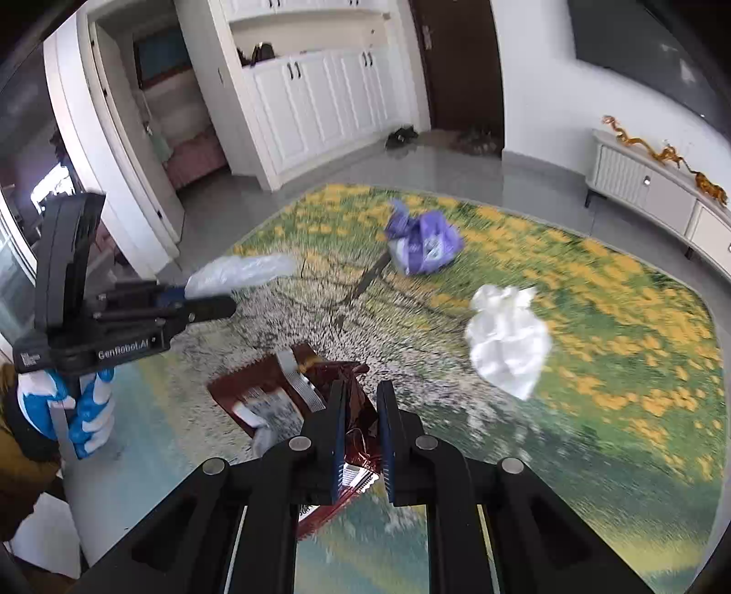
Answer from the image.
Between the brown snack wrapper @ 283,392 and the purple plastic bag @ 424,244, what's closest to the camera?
The brown snack wrapper
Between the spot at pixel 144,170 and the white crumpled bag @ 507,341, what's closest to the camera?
The white crumpled bag @ 507,341
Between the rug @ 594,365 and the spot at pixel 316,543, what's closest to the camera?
The spot at pixel 316,543
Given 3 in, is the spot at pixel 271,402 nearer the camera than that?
No
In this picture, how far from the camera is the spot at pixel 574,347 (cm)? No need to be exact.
16 cm
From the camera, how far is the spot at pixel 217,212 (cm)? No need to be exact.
179 cm
